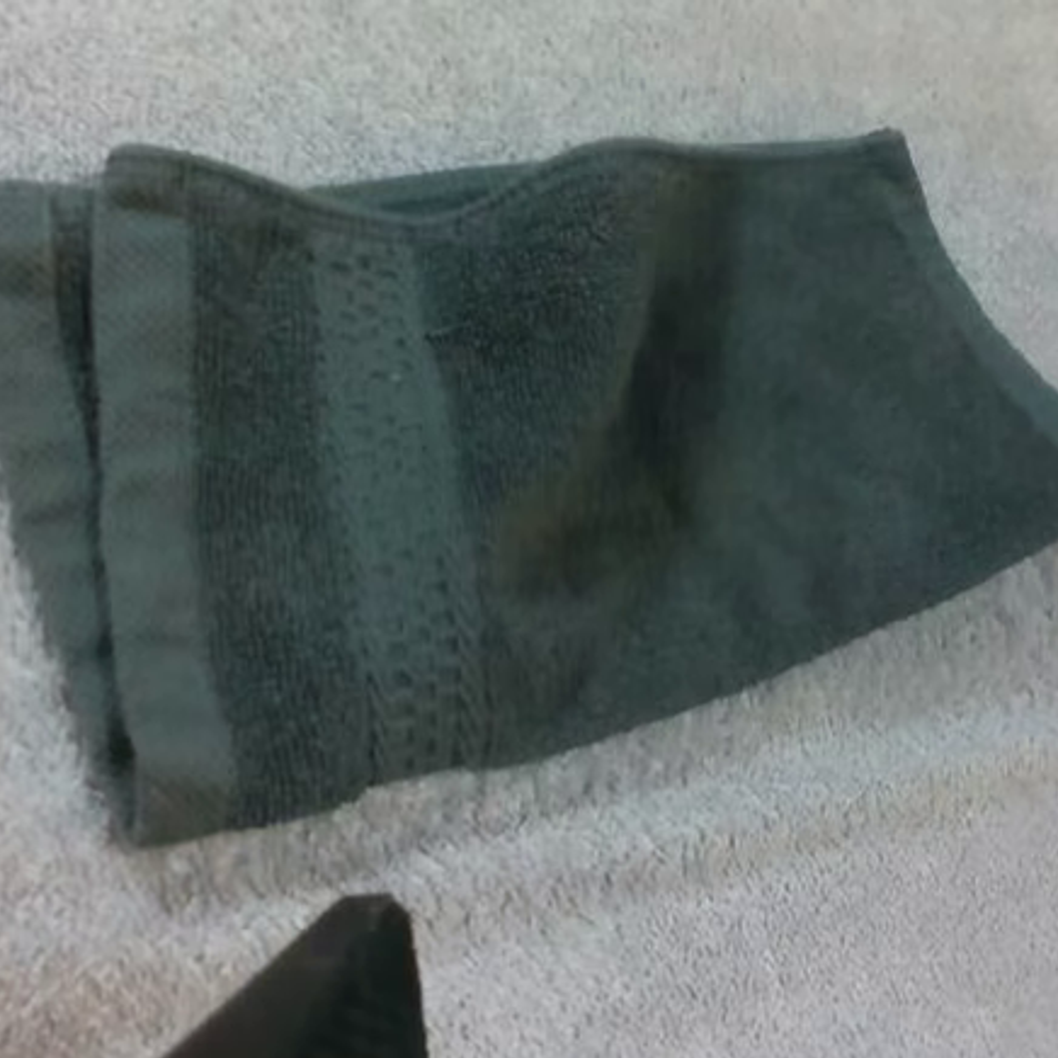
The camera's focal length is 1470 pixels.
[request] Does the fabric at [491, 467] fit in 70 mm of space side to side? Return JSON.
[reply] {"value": false}
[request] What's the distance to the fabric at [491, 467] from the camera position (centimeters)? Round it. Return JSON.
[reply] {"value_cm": 33}
